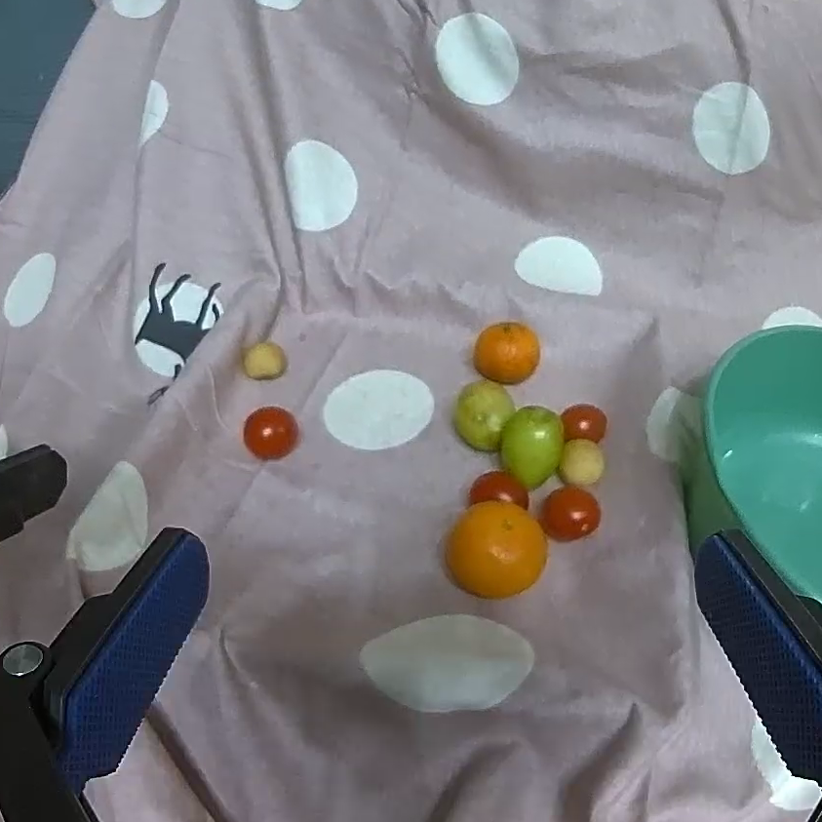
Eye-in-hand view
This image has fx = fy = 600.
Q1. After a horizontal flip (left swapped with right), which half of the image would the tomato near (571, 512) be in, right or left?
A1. left

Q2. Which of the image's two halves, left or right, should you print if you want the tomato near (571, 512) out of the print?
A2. left

